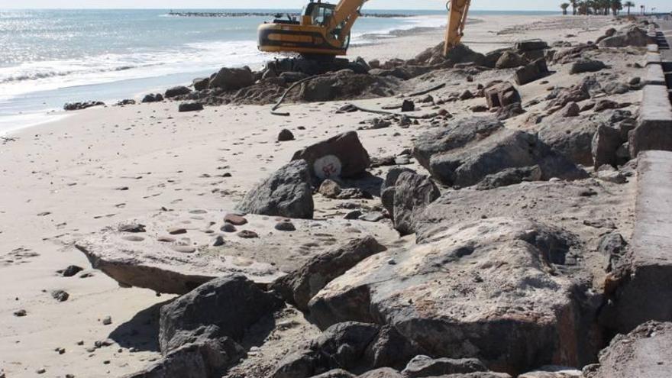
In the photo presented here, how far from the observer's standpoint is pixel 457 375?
2.86 m

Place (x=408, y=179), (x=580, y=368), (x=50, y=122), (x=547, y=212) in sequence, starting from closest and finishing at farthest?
(x=580, y=368)
(x=547, y=212)
(x=408, y=179)
(x=50, y=122)

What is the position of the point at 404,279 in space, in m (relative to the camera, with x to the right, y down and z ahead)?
(0.31, 0.41, 3.78)

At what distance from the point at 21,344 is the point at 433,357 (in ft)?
8.39

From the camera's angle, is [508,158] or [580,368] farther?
[508,158]

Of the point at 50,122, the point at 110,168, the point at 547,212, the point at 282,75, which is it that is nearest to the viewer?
the point at 547,212

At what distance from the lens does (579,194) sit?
524cm

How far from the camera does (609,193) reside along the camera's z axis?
5289mm

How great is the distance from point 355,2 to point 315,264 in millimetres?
17749

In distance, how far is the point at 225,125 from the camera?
1403 cm

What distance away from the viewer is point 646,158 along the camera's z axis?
19.0ft

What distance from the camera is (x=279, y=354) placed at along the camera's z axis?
396 cm

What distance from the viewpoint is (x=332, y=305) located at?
395 cm

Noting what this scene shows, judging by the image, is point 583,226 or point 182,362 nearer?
point 182,362

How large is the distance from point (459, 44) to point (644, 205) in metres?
18.3

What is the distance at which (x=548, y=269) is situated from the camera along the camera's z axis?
3736 mm

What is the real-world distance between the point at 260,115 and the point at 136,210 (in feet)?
24.6

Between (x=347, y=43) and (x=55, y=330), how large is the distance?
17.7 metres

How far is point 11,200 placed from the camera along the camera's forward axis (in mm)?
8641

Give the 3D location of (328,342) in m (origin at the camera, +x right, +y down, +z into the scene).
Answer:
(-0.03, 0.63, 3.42)

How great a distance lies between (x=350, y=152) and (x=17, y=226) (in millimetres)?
3189

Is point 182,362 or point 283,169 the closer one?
point 182,362

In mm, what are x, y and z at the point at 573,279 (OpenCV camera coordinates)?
(1064, 407, 3709)
